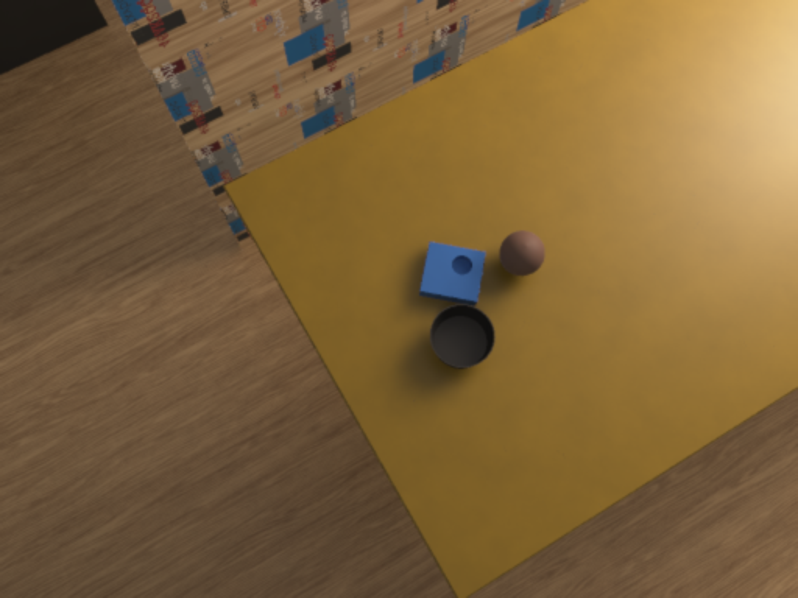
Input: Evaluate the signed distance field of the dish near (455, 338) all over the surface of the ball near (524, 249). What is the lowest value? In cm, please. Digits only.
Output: 6
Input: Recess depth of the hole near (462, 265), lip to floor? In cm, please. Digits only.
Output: 1
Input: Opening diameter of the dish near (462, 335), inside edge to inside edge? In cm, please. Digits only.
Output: 8
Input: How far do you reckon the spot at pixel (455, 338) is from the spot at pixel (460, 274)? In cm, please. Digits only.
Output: 8
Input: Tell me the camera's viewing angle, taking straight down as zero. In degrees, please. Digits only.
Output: 17
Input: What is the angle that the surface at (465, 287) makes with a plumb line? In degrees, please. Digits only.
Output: 90
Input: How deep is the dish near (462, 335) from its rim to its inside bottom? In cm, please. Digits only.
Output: 3
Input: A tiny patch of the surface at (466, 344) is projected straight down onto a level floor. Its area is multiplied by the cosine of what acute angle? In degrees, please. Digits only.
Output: 0
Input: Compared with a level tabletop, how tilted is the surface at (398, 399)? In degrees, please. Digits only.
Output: 0
